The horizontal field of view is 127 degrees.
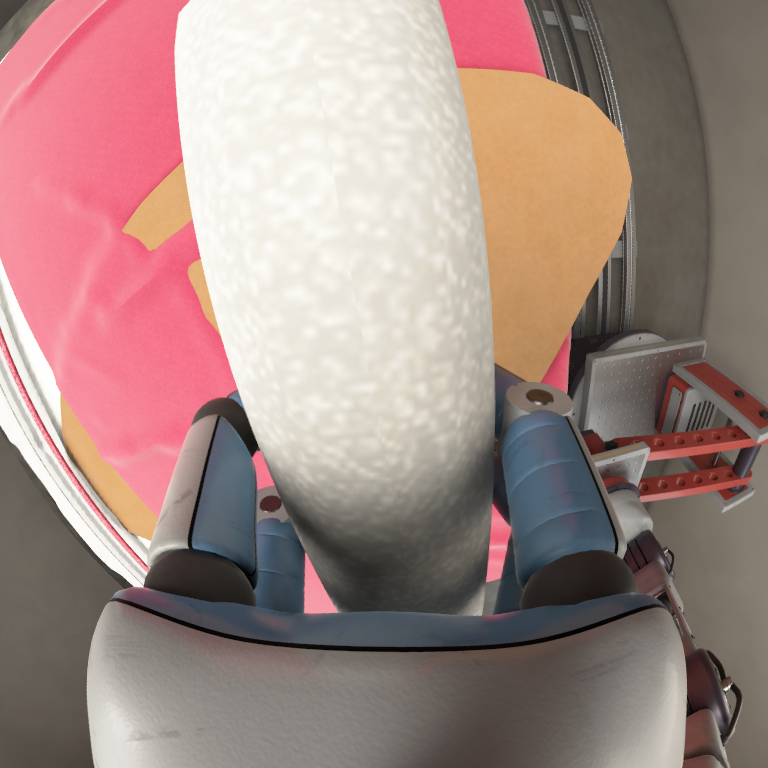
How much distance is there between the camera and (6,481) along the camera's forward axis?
115.4 cm

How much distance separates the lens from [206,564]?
0.041m

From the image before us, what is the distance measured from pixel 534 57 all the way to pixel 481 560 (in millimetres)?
384

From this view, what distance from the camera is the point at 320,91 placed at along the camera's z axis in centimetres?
3.1

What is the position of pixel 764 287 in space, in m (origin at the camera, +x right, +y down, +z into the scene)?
(1.319, -0.334, 0.635)

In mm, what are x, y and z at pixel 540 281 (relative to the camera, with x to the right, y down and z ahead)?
(146, -96, 291)

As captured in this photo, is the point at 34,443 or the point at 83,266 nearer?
the point at 83,266

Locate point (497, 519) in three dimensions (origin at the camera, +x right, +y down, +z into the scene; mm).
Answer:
(165, 197, 459)

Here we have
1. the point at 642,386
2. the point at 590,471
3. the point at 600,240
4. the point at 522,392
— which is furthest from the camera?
the point at 642,386

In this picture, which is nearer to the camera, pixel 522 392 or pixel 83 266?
pixel 522 392

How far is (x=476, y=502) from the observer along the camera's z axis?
0.068 meters

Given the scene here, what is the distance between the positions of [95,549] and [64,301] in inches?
26.00

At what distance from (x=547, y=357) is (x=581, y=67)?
42.94 inches

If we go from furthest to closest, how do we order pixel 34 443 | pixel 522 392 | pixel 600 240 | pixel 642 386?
pixel 642 386 → pixel 34 443 → pixel 600 240 → pixel 522 392

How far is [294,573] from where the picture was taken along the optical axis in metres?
0.081

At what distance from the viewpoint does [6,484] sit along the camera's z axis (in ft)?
3.768

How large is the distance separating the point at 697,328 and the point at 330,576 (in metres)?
1.683

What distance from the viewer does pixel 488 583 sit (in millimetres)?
557

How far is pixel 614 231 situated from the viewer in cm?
26.2

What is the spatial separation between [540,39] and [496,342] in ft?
3.549

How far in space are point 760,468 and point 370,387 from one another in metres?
1.613

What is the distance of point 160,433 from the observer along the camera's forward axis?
373mm

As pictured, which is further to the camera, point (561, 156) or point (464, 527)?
point (561, 156)
